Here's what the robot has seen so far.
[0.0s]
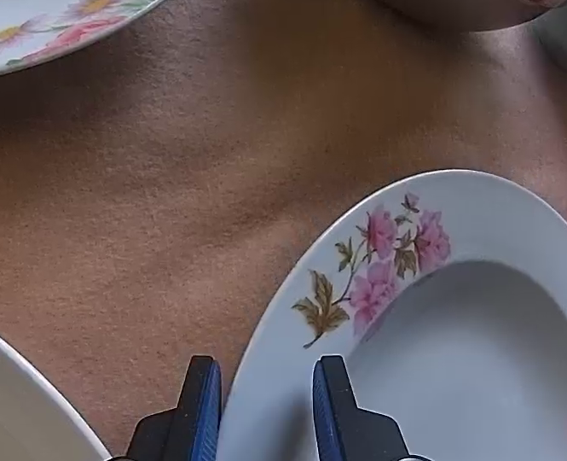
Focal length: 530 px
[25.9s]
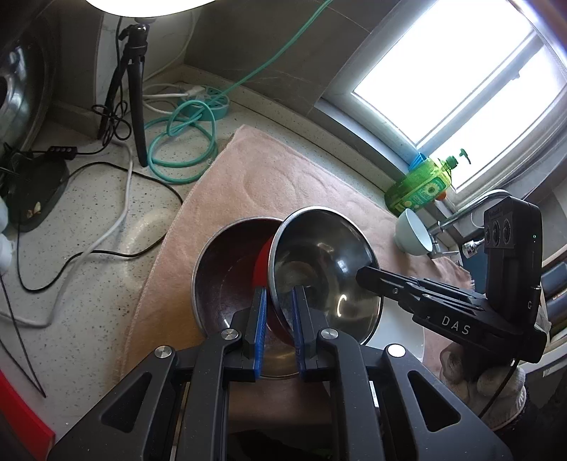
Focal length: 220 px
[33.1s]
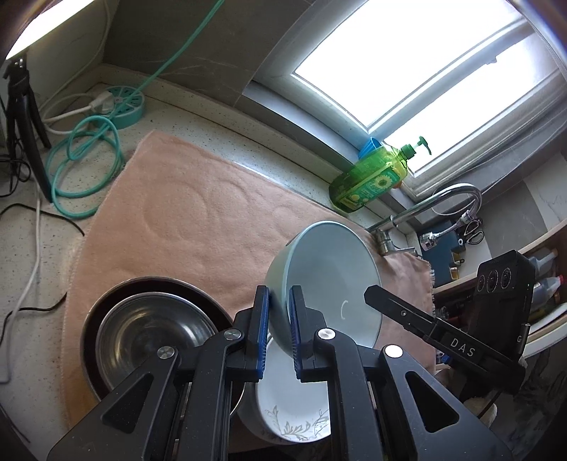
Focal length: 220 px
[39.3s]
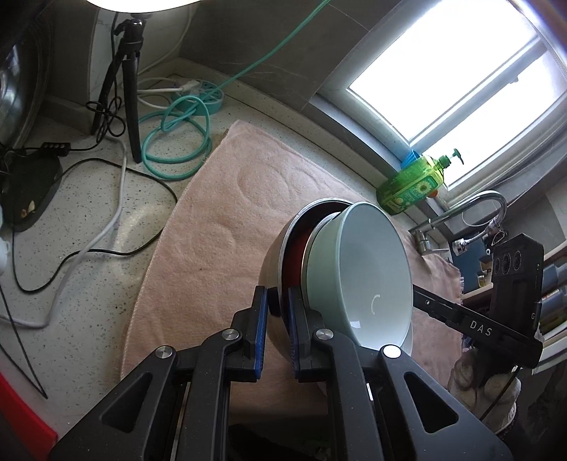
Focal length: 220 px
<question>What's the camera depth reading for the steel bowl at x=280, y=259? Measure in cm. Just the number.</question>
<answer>12.1</answer>
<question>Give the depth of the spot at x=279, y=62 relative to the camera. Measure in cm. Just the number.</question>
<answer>36.9</answer>
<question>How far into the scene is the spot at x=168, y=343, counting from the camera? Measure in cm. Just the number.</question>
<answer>17.6</answer>
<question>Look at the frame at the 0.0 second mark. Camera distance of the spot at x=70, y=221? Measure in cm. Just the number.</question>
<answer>13.5</answer>
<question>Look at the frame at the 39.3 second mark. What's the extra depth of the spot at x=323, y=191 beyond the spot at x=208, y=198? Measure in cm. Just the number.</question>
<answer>13.1</answer>
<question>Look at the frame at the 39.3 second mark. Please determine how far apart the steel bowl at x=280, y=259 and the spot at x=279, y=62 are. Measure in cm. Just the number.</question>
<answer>46.6</answer>
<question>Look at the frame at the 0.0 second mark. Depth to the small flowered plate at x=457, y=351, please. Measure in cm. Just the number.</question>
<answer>16.9</answer>
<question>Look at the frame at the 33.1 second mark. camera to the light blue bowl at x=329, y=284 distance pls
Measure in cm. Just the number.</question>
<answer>17.8</answer>
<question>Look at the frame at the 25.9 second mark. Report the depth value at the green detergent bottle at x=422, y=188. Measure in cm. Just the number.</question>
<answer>45.6</answer>
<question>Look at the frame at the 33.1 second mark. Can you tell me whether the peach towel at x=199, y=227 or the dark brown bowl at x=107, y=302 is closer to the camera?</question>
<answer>dark brown bowl</answer>
